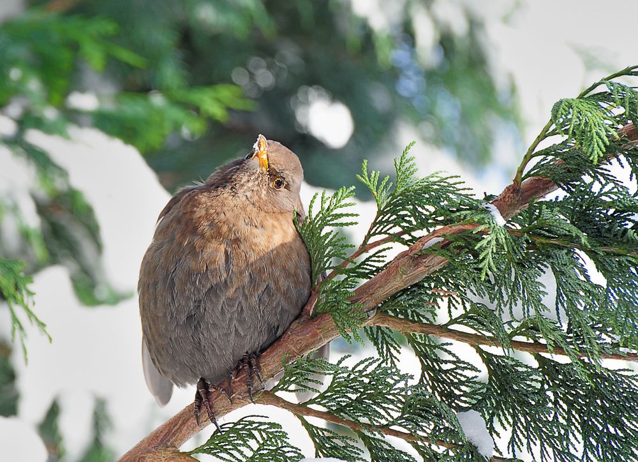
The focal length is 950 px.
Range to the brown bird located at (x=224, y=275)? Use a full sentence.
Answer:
The distance between the camera and the brown bird located at (x=224, y=275) comes out to 57.0 centimeters.
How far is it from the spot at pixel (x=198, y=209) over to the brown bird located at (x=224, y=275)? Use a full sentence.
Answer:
The actual distance between the spot at pixel (x=198, y=209) and the brown bird located at (x=224, y=275) is close to 5.1 centimeters.
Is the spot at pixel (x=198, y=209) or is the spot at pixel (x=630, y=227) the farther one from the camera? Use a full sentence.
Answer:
Seen from the camera, of the spot at pixel (x=198, y=209) and the spot at pixel (x=630, y=227) the further one is the spot at pixel (x=198, y=209).
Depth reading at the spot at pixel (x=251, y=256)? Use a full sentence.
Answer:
The estimated depth of the spot at pixel (x=251, y=256) from the camera is 57.2 centimeters.
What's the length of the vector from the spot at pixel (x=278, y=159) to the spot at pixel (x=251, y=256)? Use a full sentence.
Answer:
The spot at pixel (x=251, y=256) lies at a distance from the spot at pixel (x=278, y=159) of about 7.3 centimeters.
